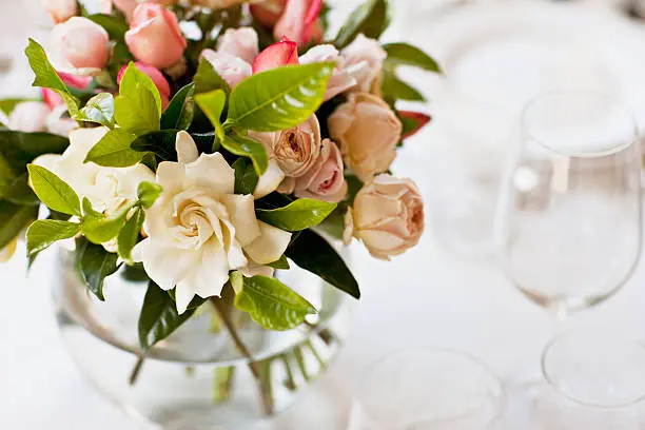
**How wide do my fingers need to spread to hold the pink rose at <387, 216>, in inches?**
1.6 inches

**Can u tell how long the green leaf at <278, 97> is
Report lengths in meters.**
0.055 meters

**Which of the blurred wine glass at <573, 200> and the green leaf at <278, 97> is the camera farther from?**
the blurred wine glass

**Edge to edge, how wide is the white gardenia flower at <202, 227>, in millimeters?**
76 millimeters

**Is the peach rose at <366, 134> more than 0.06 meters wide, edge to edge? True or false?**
false

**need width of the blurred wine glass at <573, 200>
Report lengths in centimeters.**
8.4 centimeters

